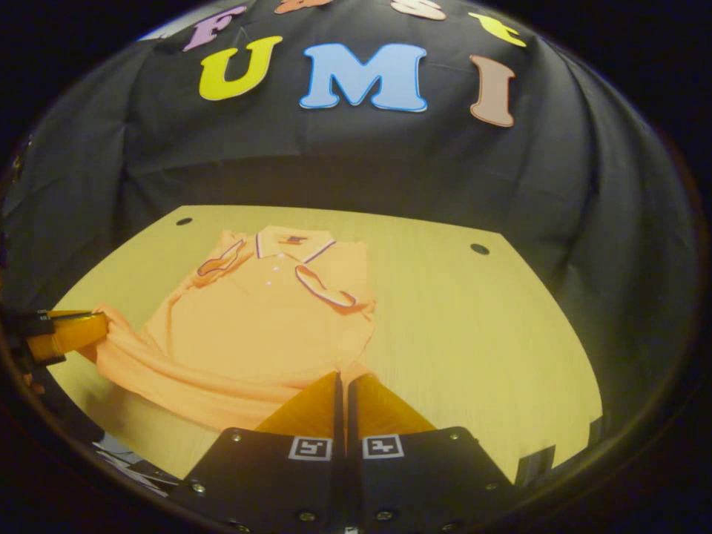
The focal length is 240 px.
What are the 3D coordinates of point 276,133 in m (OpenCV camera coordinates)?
(-0.220, -0.434, 0.545)

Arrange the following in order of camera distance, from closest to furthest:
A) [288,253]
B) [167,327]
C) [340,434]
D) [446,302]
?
1. [340,434]
2. [167,327]
3. [446,302]
4. [288,253]

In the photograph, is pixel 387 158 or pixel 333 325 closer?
pixel 333 325

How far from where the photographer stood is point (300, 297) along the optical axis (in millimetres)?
358

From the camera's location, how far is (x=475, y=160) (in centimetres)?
54.5

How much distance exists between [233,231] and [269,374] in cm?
43.5

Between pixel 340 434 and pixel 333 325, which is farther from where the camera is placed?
pixel 333 325

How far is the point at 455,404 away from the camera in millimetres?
219

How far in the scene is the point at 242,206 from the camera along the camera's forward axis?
684 mm

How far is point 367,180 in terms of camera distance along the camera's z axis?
62.2 centimetres

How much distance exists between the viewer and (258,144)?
56.3 cm

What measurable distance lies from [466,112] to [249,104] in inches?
24.25

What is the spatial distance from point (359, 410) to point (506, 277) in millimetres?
496

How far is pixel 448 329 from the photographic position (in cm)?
32.6

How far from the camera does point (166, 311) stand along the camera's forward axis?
27.1 cm

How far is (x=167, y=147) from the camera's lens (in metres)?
0.531

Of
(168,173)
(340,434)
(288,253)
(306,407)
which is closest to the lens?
(340,434)

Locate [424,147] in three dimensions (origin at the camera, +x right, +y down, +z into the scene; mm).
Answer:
(190, -368, 545)

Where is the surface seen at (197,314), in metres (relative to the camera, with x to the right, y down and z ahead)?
(-0.239, 0.081, 0.292)

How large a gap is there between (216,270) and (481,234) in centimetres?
70.2

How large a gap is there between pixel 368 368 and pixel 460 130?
0.670 meters

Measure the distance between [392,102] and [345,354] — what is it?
65.9 centimetres

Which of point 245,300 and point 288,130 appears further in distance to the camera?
point 288,130
